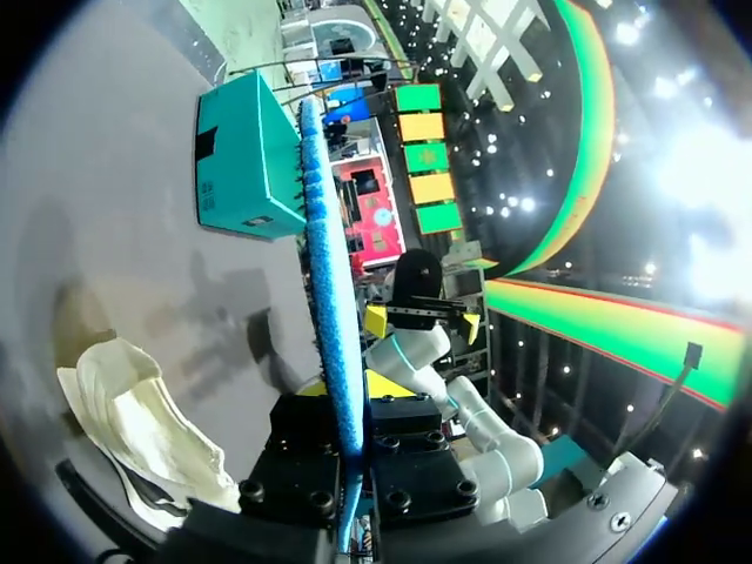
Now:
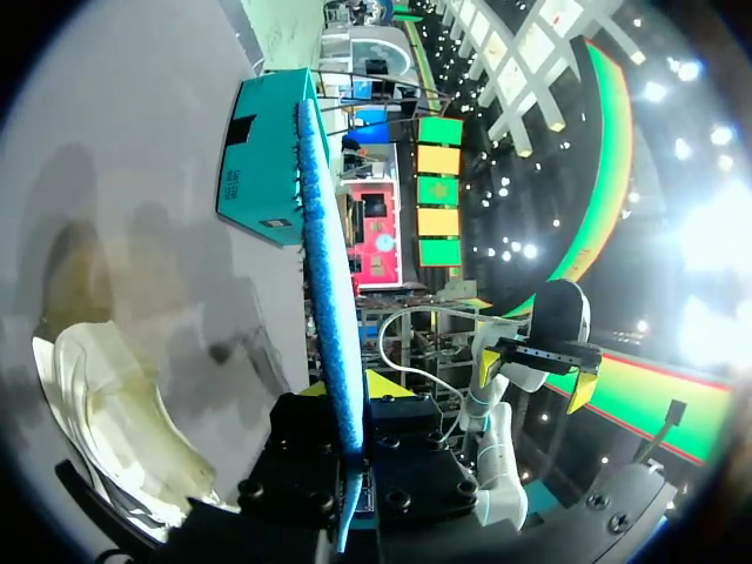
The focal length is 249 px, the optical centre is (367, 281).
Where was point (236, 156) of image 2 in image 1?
[207, 169]
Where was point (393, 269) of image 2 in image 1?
[395, 242]
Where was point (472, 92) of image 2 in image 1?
[444, 54]
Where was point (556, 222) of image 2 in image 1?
[550, 172]
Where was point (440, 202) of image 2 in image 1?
[430, 168]
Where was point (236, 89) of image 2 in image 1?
[195, 106]
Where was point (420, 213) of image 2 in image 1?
[412, 182]
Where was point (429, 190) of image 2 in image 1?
[418, 158]
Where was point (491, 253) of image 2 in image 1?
[490, 211]
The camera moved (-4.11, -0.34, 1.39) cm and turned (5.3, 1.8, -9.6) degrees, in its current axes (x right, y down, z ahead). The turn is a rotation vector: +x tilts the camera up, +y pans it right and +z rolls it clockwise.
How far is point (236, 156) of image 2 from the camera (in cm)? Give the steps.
In image 1: (207, 169)
Lens distortion: too large to triangulate
Depth ≈ 33.2 cm
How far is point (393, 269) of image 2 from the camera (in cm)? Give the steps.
In image 1: (395, 242)
Lens distortion: small
With the camera's turn undone = (395, 242) rotated by (-5.3, -1.8, 9.6) degrees = (391, 270)
Disparity in x = 391 − 393 = -2 px, too small to triangulate
Depth ≈ 666.9 cm
